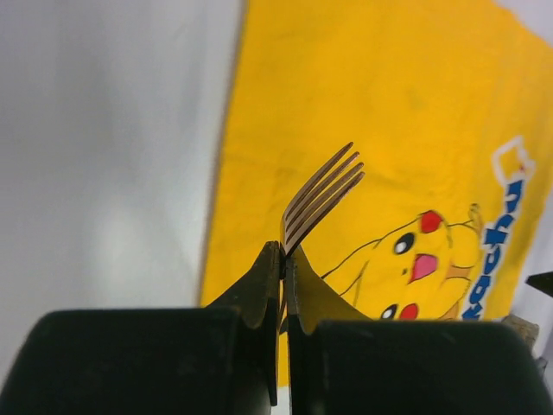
Judging by eye, the surface at (468,399) is 2.9 centimetres from the camera.
The surface at (4,242) lies at roughly 16.8 centimetres from the camera.
The surface at (68,68) is at a depth of 16.2 centimetres.
From where the picture was taken, the surface at (71,252) is about 18.6 centimetres away.
The 3D distance between the surface at (4,242) and the surface at (16,272) comes to 1.8 centimetres.
